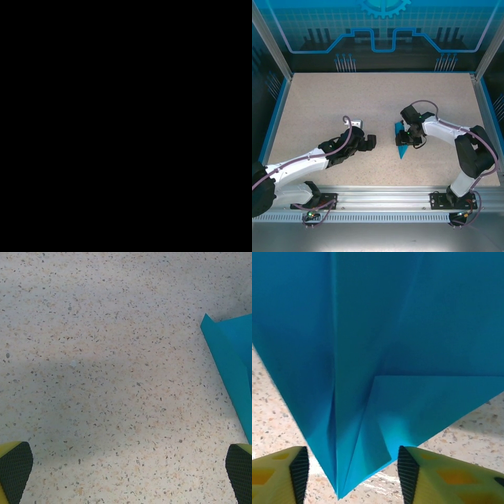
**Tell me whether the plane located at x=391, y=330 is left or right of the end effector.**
right

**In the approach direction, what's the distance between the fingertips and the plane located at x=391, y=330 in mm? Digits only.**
26

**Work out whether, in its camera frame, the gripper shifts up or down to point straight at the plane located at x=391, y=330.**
up

